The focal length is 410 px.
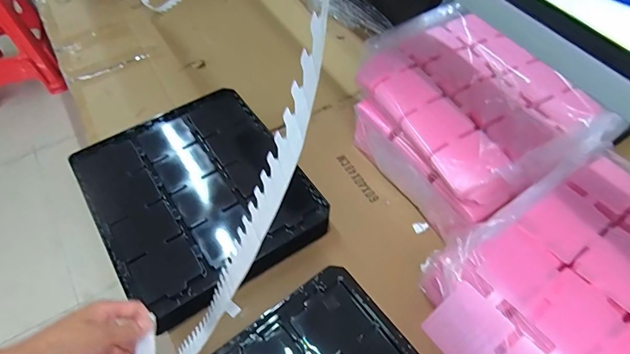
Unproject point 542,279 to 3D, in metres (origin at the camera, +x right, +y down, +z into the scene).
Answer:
(0.272, 0.122, 0.493)

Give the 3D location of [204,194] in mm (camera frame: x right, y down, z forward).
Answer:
(-192, 30, 699)

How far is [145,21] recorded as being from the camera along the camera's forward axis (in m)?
1.076

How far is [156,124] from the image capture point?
783 millimetres

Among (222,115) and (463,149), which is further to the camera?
(222,115)

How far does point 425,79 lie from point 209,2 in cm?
72.4

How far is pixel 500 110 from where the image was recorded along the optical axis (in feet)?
2.159

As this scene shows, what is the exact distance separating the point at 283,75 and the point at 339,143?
357 millimetres

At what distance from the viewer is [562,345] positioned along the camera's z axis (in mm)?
449

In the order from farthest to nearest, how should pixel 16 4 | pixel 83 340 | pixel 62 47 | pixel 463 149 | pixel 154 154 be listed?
pixel 16 4, pixel 62 47, pixel 154 154, pixel 463 149, pixel 83 340

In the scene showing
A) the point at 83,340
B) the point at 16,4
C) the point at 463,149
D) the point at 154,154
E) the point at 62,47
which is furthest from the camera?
the point at 16,4

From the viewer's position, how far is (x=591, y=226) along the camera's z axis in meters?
0.539

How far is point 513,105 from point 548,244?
238 millimetres

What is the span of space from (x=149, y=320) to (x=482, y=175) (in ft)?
1.544

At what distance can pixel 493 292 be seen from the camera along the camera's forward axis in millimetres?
477

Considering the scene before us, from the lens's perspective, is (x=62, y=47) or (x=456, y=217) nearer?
(x=456, y=217)

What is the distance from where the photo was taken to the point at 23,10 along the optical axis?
1791mm

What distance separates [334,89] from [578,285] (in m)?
0.745

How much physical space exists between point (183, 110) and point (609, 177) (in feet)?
2.402

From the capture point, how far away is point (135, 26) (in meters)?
1.065

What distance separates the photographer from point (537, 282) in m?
0.489

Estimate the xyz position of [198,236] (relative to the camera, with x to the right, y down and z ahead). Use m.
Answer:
(-0.190, 0.097, 0.655)
